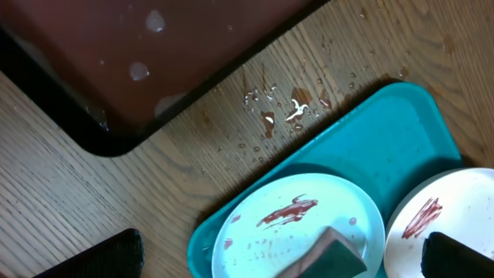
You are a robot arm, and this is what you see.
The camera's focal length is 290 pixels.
Question: From the middle of the image, which direction, left or right, should a sideways sweep go so that it reaches the border having never met the teal tray at pixel column 385, row 147?
Answer: left

Question: To approach the sponge from its side facing toward the gripper, should you come in from the left or right, in the camera's view?
Answer: left

